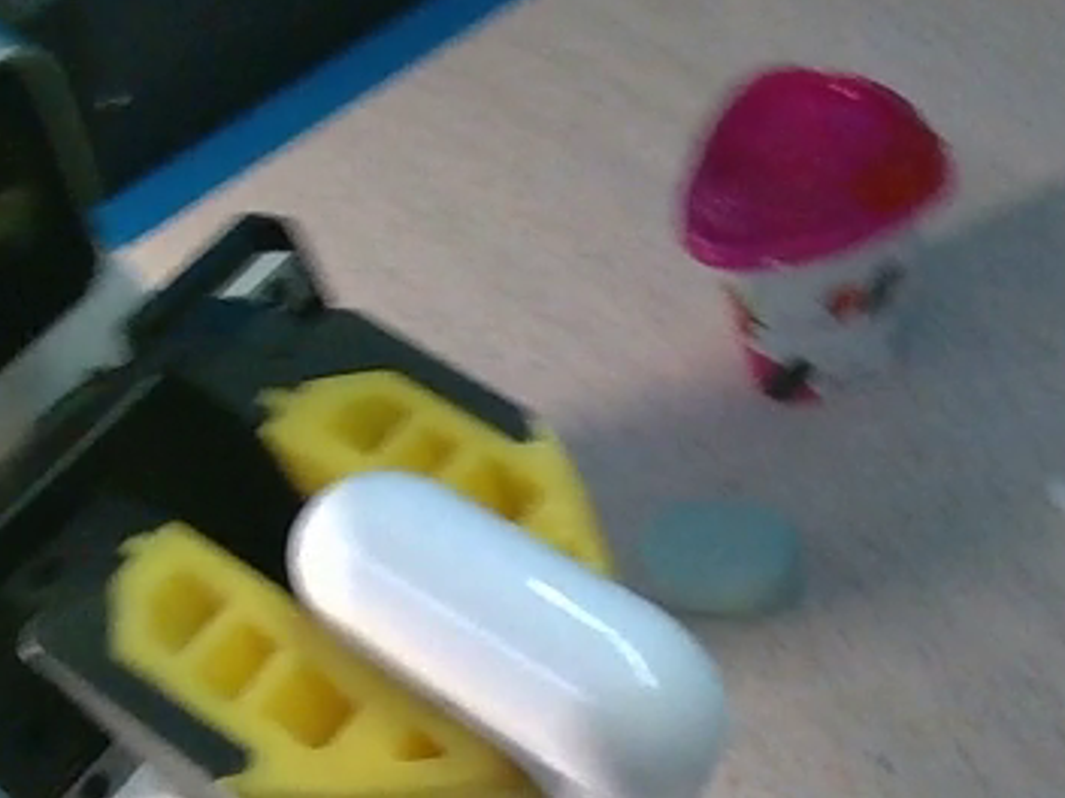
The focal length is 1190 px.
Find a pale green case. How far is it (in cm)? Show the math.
Position in the image: (718, 560)
Endpoints: (630, 559), (803, 559)
Span in the image = 803 - 630 = 173 px
Actual span ≈ 6.4 cm
Distance from the camera = focal length * actual span / span in the image = 1190 * 6.4 / 173 = 44.0 cm
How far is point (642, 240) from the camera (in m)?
0.588
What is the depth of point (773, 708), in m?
0.428
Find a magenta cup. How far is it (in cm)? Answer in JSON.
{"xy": [821, 222], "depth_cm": 41.7}
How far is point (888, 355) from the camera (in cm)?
49.4
